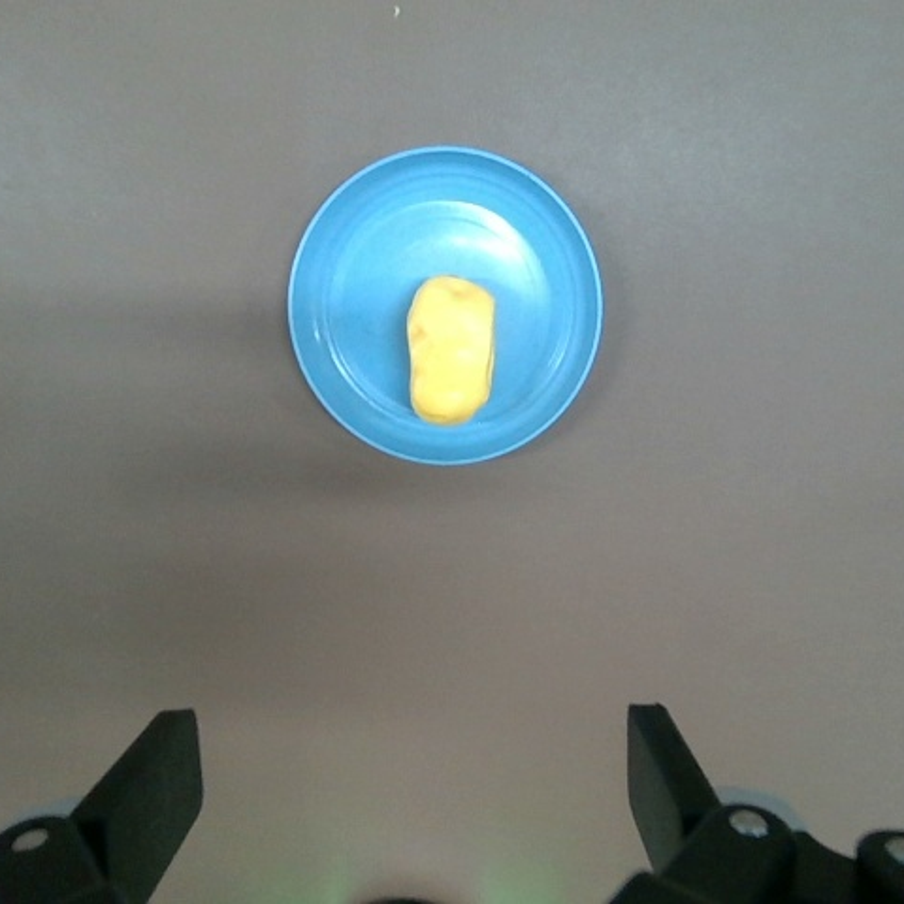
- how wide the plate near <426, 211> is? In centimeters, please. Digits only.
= 19.7
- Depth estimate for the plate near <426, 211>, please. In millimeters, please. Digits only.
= 456
